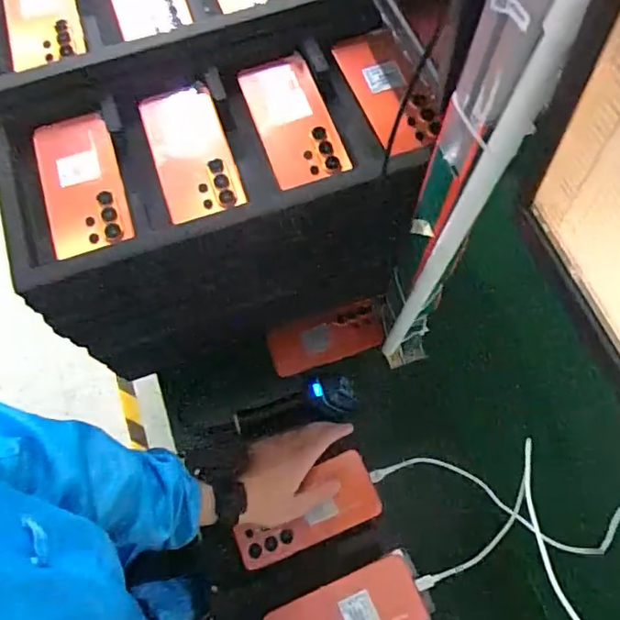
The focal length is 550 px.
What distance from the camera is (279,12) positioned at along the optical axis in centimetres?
62.5

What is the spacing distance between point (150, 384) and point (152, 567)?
1.01 meters

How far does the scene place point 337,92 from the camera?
0.64 metres

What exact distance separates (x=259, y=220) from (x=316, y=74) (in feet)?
0.68

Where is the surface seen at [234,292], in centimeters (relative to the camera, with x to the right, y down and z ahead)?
(-8.9, -2.1, 64.6)

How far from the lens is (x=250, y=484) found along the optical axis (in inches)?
24.05

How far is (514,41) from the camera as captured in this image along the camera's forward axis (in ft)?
1.13

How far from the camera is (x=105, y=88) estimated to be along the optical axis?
0.60m

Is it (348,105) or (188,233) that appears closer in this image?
(188,233)

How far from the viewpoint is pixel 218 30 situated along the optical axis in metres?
0.62

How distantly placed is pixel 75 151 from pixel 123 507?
36.5 cm

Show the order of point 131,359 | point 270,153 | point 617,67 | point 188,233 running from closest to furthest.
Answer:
point 617,67, point 188,233, point 270,153, point 131,359

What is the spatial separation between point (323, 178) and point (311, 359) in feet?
1.14

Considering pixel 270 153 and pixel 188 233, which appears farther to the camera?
pixel 270 153

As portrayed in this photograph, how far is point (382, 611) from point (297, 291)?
1.218 feet

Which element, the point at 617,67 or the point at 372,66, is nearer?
the point at 617,67

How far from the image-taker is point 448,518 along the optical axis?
2.093 feet

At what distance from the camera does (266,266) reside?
2.030 ft

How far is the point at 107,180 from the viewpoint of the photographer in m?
0.57

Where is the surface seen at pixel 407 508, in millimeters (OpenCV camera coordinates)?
(115, 235, 649)

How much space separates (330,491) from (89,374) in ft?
3.71

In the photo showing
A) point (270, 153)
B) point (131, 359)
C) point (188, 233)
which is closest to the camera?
point (188, 233)

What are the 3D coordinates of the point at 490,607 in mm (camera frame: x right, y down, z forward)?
(197, 325, 600)
